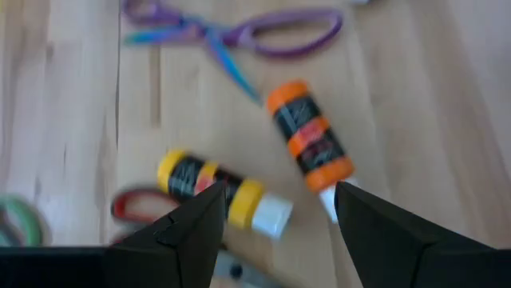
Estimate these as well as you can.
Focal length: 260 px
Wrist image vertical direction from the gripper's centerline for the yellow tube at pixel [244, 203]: Down.
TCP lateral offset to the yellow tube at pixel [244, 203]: Left by 19 mm.
